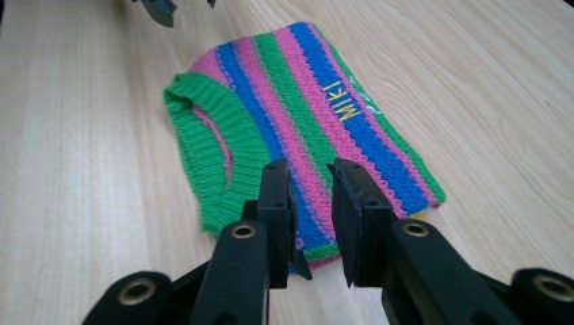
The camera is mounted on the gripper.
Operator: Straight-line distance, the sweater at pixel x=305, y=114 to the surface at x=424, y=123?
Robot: Roughly 10 centimeters.
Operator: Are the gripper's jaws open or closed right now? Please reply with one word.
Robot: Open
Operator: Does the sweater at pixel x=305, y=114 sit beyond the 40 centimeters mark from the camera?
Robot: no
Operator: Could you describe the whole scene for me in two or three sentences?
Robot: A striped knitted item in green, pink and blue, with a ribbed green band at one end, lies on a pale wood-grain surface. Yellow lettering is visible on one of its blue stripes. Two black gripper jaws reach in from the bottom of the view, and part of a dark object shows at the top edge.
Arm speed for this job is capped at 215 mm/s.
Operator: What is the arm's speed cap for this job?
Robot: 215 mm/s
